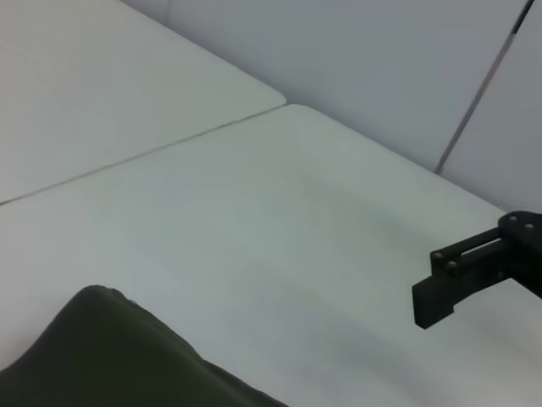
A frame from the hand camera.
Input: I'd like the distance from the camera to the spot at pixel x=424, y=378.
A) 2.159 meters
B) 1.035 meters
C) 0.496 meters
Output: C
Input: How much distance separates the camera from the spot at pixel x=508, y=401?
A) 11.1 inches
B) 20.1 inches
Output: B
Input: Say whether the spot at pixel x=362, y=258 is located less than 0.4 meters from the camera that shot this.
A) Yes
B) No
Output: B
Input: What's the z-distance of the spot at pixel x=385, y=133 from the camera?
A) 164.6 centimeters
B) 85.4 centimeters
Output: B
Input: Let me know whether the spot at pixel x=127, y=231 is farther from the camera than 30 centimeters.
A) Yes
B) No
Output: A
